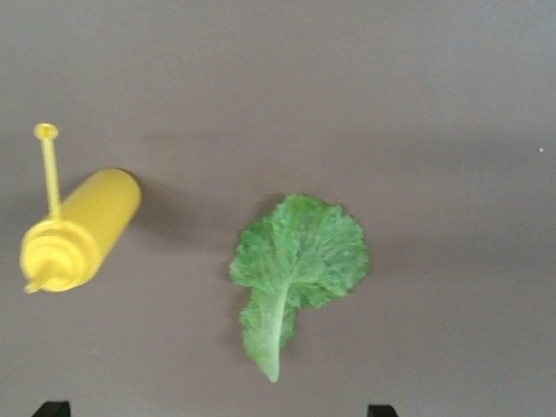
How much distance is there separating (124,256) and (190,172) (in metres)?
0.102

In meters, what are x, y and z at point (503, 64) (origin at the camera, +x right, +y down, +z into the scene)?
(0.185, -0.118, 0.426)

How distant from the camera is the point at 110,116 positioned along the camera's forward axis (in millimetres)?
419

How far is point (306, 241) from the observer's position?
0.446 m

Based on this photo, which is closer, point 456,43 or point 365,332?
point 456,43

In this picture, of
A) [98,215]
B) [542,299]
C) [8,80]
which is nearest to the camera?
[98,215]

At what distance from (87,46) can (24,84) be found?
0.204ft

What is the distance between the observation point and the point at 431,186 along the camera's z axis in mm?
455

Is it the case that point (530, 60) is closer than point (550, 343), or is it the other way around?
point (530, 60)

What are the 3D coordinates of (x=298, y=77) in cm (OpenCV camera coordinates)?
(1.7, -10.7, 41.9)

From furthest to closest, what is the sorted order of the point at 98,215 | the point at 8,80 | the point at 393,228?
the point at 393,228 > the point at 8,80 > the point at 98,215

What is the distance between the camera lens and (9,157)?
424 millimetres

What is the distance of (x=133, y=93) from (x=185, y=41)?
60 millimetres

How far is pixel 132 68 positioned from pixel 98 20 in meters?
0.043

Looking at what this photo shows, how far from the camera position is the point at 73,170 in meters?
0.431

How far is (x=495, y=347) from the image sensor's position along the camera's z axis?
51.4 cm

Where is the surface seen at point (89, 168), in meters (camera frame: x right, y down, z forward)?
(-0.164, -0.034, 0.431)

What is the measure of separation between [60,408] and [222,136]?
31.5 centimetres

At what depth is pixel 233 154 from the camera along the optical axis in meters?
0.435

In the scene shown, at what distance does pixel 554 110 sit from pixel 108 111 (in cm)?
37.6

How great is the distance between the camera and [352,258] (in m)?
0.463

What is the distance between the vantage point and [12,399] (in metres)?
0.501

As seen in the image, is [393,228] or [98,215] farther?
[393,228]
